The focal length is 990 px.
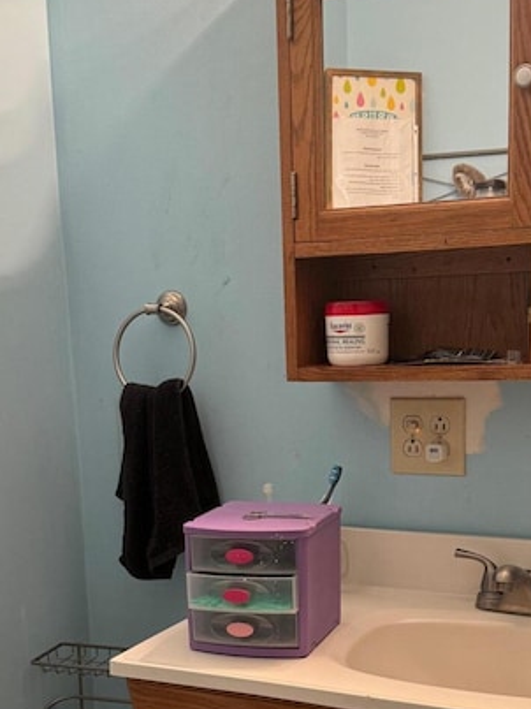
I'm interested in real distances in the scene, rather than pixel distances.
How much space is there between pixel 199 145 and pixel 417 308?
507mm

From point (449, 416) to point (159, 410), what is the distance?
20.6 inches

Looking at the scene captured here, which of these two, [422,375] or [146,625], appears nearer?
[422,375]

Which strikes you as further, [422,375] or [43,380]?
[43,380]

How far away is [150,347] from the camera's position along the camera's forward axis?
1.93 meters

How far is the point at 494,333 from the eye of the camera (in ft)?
5.29

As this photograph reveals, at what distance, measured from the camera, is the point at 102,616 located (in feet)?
6.57

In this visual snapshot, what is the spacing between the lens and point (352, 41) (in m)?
1.56

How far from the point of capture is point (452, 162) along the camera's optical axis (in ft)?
4.92

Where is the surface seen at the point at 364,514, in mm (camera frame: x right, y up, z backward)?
(177, -286, -1737)

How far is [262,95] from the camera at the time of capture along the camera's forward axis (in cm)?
179

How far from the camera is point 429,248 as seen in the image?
4.84ft

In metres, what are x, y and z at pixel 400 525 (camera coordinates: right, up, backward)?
(0.24, -0.30, -1.71)

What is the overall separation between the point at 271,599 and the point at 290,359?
15.6 inches

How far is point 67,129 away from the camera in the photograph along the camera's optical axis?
1979 millimetres

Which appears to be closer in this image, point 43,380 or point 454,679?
point 454,679

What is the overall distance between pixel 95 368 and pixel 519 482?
2.82 ft

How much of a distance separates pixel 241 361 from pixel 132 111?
0.50 metres

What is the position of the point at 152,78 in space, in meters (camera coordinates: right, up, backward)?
(-0.20, 0.49, -1.89)

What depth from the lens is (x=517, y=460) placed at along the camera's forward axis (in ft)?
5.28

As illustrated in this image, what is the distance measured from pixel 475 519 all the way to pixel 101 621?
83 cm
